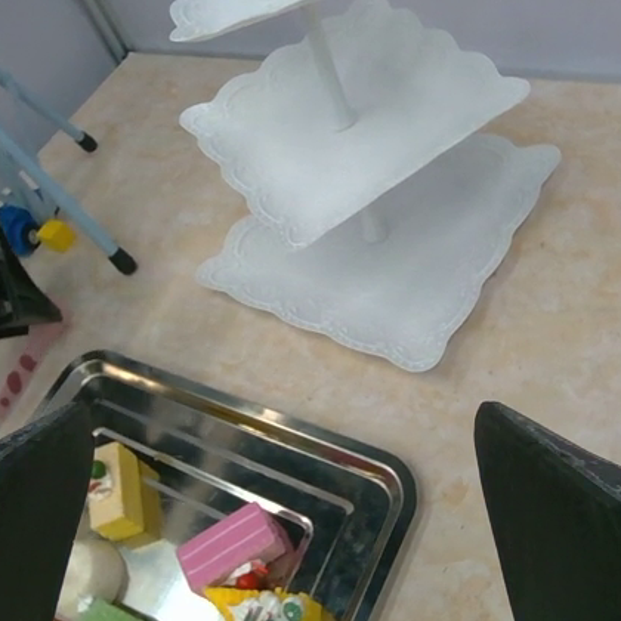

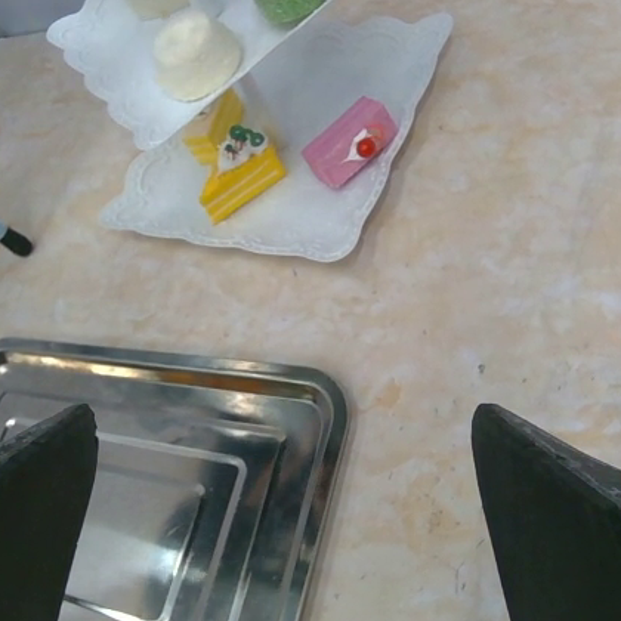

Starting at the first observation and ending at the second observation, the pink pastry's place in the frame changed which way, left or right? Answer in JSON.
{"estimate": "right"}
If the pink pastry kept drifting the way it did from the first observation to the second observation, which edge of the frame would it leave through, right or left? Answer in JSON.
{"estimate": "right"}
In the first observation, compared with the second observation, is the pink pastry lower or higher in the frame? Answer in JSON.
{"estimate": "lower"}
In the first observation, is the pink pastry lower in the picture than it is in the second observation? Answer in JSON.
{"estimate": "yes"}
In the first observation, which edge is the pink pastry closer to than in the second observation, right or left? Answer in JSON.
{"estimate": "left"}
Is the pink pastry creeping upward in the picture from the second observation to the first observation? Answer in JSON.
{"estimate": "no"}
